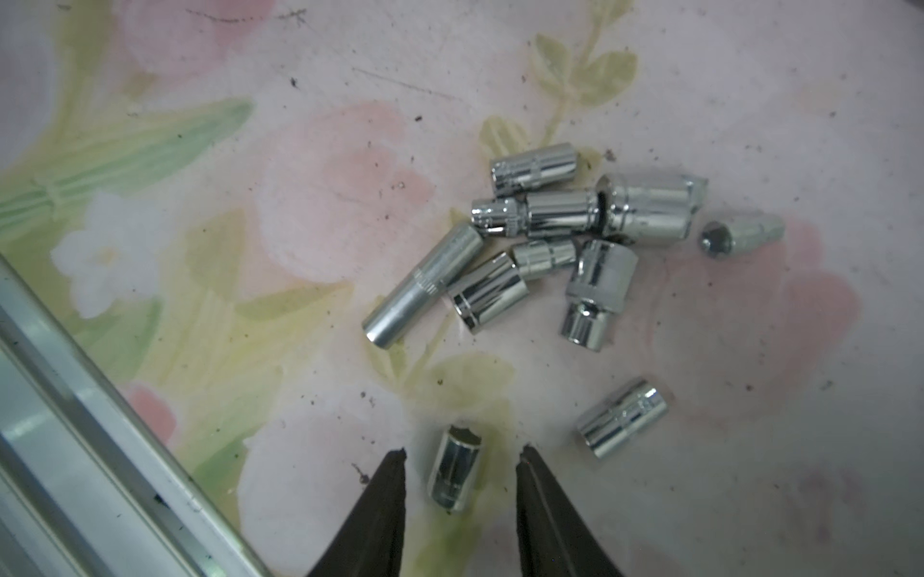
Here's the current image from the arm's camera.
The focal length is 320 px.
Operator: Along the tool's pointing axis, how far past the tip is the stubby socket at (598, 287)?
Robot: 2.2 centimetres
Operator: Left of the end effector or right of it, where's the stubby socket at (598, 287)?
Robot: Right
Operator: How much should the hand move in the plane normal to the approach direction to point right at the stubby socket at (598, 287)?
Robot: Right by 4.0 centimetres, up by 4.5 centimetres
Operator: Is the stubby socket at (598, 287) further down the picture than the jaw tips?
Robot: No
